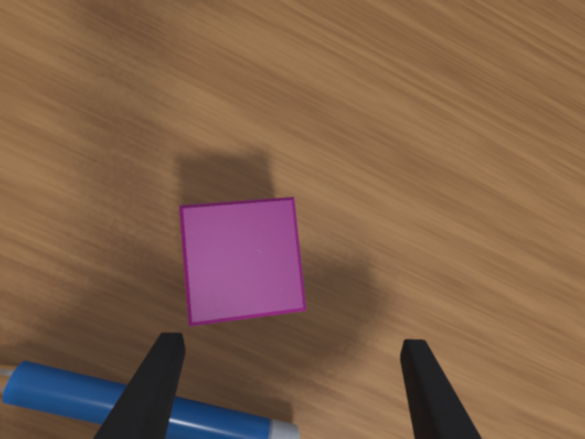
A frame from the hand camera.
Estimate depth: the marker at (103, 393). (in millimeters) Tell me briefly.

From the viewpoint of this photo, the marker at (103, 393) is 120 mm away.

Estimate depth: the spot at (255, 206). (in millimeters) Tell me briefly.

From the viewpoint of this photo, the spot at (255, 206) is 113 mm away.

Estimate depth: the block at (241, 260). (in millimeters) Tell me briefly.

From the viewpoint of this photo, the block at (241, 260) is 110 mm away.

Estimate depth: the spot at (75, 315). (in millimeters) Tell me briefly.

From the viewpoint of this photo, the spot at (75, 315) is 131 mm away.

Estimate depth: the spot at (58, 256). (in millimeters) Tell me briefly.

From the viewpoint of this photo, the spot at (58, 256) is 132 mm away.

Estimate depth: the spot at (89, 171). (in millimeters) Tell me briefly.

From the viewpoint of this photo, the spot at (89, 171) is 137 mm away.

